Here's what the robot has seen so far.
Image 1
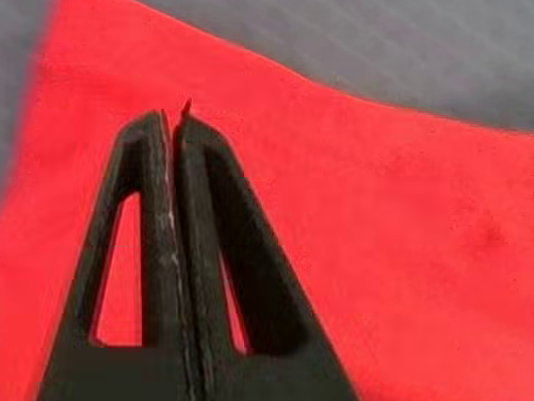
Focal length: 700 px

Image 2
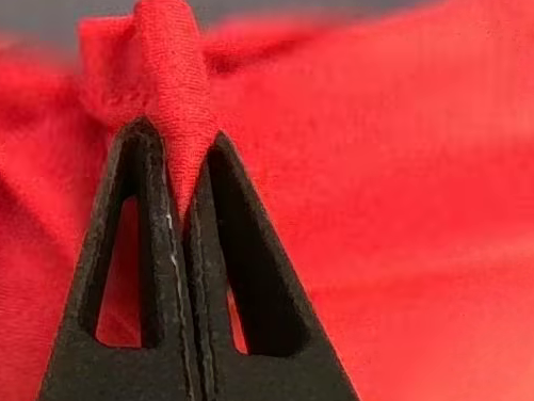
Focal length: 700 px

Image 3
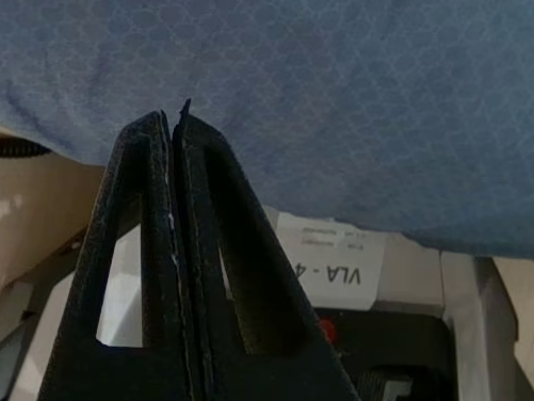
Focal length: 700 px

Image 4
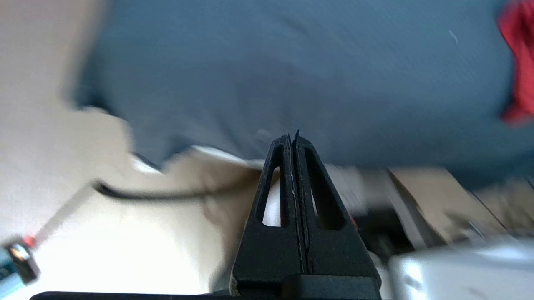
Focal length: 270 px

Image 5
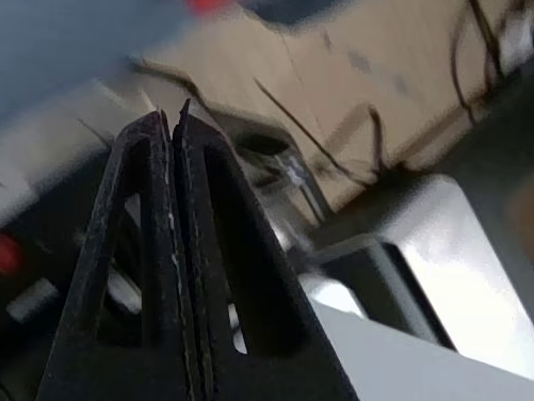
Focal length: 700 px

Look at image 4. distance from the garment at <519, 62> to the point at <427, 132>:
0.136 m
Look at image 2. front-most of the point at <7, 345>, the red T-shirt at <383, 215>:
The point at <7, 345>
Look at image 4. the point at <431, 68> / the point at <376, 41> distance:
0.086 m
